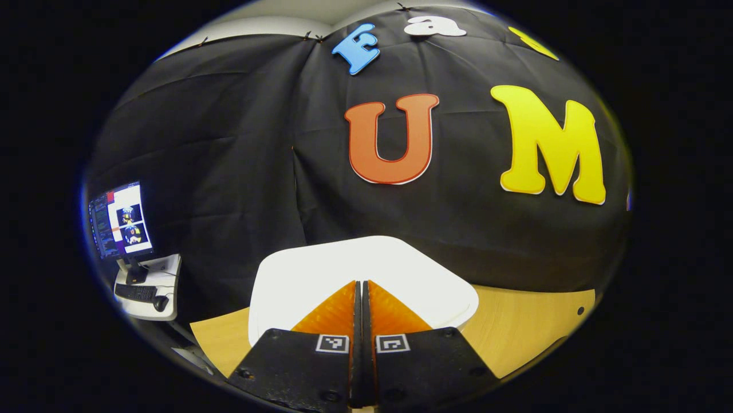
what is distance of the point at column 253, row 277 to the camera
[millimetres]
701 mm.
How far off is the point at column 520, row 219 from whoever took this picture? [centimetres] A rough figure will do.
31 cm.
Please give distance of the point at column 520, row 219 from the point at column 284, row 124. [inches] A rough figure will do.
35 in.
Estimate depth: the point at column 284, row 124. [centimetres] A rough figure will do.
63 cm.
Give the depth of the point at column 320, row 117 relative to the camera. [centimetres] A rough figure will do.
59 cm.
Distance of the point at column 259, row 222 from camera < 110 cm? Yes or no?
Yes.
